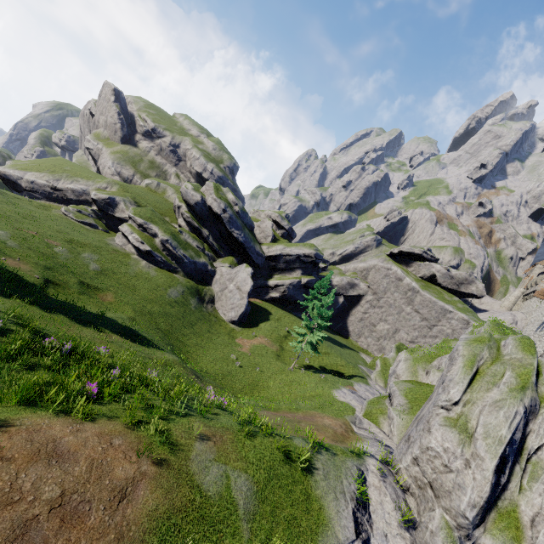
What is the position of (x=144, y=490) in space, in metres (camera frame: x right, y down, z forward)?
(-3.31, 5.68, 7.09)

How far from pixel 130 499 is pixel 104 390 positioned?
465 centimetres

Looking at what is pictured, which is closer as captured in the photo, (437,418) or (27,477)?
(27,477)

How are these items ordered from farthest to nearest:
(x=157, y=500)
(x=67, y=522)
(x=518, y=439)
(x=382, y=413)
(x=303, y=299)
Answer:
(x=303, y=299)
(x=382, y=413)
(x=518, y=439)
(x=157, y=500)
(x=67, y=522)

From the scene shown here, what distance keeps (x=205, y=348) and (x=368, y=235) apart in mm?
54998

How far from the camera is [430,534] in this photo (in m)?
9.82

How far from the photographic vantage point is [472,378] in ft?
44.4

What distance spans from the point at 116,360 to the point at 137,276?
772 inches

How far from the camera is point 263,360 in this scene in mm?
33875

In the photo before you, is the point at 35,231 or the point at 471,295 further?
the point at 471,295

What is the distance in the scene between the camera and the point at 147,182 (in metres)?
54.2

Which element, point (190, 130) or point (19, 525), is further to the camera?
point (190, 130)

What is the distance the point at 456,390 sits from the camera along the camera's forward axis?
12.8 metres

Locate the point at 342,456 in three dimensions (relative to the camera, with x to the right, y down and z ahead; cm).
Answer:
(318, 829, 1220)

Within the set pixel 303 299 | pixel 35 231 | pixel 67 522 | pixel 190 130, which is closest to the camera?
pixel 67 522

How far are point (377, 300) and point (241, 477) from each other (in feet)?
168

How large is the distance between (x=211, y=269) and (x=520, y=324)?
172 ft

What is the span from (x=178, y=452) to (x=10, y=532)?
3984 millimetres

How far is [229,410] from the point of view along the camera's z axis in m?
14.8

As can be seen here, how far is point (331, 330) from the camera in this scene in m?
57.0

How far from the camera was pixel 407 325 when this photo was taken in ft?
160

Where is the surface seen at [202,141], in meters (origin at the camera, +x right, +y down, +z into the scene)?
(-18.15, -34.18, 71.25)

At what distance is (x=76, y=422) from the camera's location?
26.2 ft
